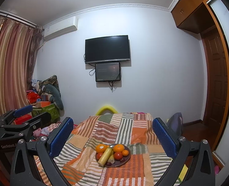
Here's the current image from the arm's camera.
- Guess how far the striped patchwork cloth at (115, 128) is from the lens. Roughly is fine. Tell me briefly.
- From the viewpoint of this photo, the striped patchwork cloth at (115, 128) is 71 cm away.
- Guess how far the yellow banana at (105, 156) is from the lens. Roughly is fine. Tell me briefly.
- From the viewpoint of this photo, the yellow banana at (105, 156) is 38 cm away.
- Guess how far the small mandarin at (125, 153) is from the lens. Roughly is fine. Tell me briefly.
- From the viewpoint of this photo, the small mandarin at (125, 153) is 42 cm away.
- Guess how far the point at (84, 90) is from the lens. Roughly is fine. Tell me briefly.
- From the viewpoint of this photo, the point at (84, 90) is 157 cm away.
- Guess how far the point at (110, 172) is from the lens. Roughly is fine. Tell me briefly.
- From the viewpoint of this photo, the point at (110, 172) is 31 cm away.
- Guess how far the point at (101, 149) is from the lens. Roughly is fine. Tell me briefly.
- From the viewpoint of this photo, the point at (101, 149) is 44 cm away.
